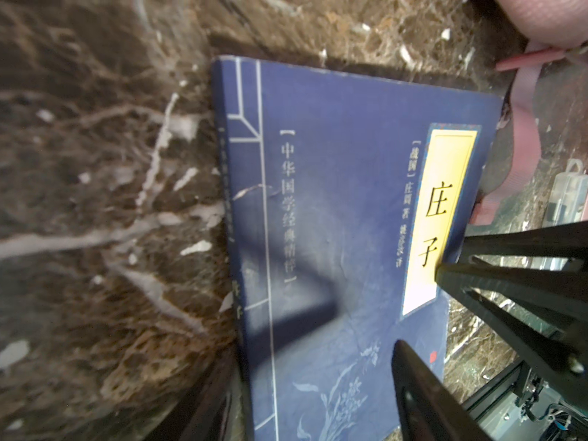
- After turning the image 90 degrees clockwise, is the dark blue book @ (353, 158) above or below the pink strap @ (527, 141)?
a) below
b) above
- b
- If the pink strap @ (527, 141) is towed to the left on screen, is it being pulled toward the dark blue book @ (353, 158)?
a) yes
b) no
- a
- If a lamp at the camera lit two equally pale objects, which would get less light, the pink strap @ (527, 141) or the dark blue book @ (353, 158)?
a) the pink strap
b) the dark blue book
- a
